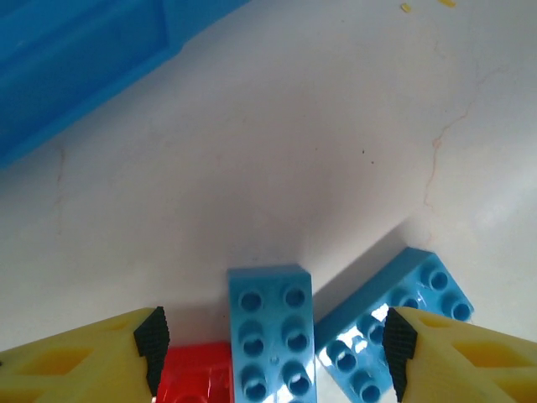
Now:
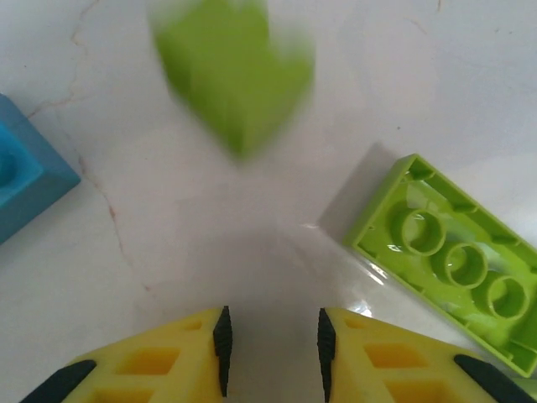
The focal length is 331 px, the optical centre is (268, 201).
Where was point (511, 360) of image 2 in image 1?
out of view
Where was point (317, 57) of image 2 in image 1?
out of view
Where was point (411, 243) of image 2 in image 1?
out of view
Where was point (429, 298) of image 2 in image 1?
out of view
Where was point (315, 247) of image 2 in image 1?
out of view
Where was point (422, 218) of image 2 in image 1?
out of view
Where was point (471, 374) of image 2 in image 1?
on the gripper
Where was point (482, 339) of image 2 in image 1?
out of view
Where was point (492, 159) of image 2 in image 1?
out of view
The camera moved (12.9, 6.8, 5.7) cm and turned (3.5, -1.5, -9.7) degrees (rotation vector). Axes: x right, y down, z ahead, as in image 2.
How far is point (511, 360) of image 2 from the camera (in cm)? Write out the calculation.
In image 1: out of view, so can't triangulate
Estimated depth ≈ 10.0 cm
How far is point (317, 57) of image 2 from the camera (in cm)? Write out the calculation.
In image 1: out of view, so can't triangulate
Estimated depth ≈ 10.2 cm
